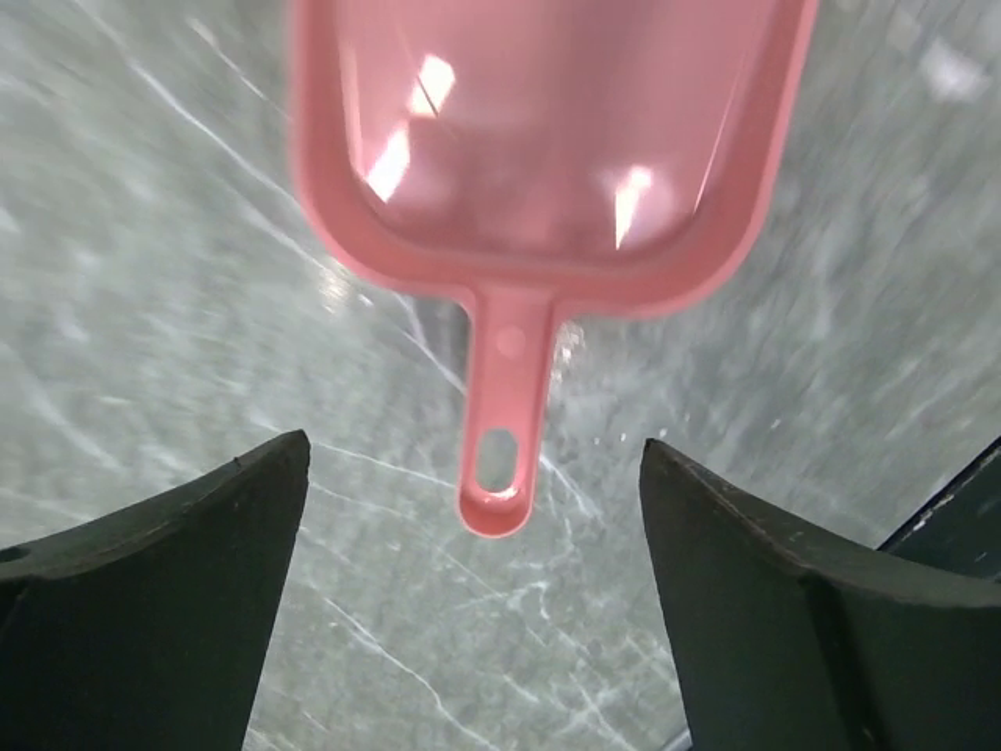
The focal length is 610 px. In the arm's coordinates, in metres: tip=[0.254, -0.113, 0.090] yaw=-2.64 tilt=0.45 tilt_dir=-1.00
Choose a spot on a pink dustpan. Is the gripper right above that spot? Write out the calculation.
Pink dustpan: at (540, 163)
Where the gripper would land: (488, 358)
Error right in the image ~ 0.016 m
Error up in the image ~ 0.058 m
Image right, in the arm's axes = (cos(yaw), sin(yaw)) = (cos(-2.64), sin(-2.64)) = (-0.877, -0.481)
Image up, in the arm's axes = (-sin(yaw), cos(yaw)) = (0.481, -0.877)
Move = error right * image right + error up * image up = 0.016 * (-0.877, -0.481) + 0.058 * (0.481, -0.877) = (0.014, -0.059) m
Target = tip + move = (0.254, -0.113) + (0.014, -0.059) = (0.268, -0.172) m
Length of the move = sqrt(0.014**2 + (-0.059)**2) = 0.061 m
Lined up (within 0.02 m)? 0.061 >= 0.02, so no
